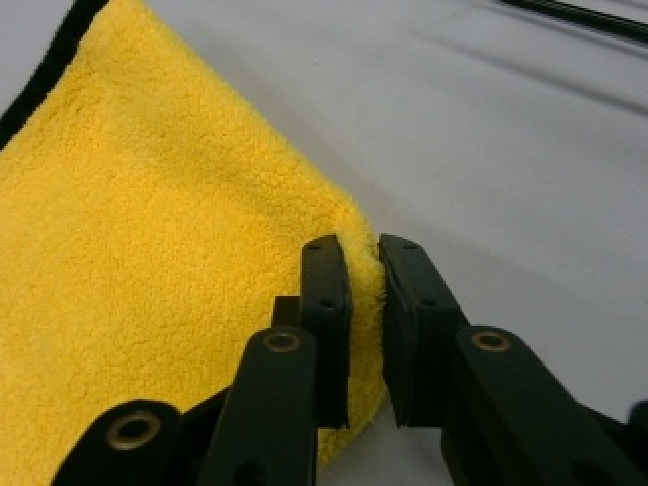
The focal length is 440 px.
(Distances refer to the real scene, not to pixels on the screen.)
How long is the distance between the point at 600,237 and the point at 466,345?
0.071 meters

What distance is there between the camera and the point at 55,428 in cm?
9.7

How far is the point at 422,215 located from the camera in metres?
0.127

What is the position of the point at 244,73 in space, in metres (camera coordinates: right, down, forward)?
(-0.030, -0.064, 0.165)

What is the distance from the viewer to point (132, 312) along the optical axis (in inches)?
4.45

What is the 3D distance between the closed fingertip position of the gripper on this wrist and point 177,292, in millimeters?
46

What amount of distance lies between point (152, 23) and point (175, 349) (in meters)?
0.107

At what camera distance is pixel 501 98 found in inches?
5.43

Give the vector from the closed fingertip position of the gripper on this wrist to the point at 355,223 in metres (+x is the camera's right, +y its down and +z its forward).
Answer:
(-0.001, -0.011, -0.013)

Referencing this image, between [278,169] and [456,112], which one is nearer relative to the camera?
[278,169]

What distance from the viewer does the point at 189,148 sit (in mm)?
131

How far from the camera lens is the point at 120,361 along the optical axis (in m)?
0.105

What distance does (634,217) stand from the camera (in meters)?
0.114

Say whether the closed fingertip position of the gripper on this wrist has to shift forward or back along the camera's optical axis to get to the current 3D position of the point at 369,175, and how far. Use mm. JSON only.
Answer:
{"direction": "forward", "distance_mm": 23}

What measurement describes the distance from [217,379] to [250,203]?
46 mm

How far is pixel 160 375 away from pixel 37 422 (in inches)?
1.15

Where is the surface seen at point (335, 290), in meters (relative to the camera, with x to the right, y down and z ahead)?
(0.002, 0.008, 0.078)

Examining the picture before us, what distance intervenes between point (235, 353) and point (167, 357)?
18 mm

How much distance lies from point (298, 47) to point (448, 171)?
7.8 cm

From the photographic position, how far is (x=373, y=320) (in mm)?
91

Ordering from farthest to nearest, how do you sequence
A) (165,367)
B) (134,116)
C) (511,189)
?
(134,116)
(511,189)
(165,367)

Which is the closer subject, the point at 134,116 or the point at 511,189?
the point at 511,189

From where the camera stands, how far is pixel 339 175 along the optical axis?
138 mm

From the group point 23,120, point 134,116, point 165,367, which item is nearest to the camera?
point 165,367

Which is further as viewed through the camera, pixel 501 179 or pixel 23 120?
pixel 23 120

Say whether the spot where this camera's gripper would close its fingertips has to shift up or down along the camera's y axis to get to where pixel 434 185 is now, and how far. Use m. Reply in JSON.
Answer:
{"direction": "up", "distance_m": 0.023}

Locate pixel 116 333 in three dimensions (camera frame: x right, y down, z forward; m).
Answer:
(-0.052, 0.023, 0.110)
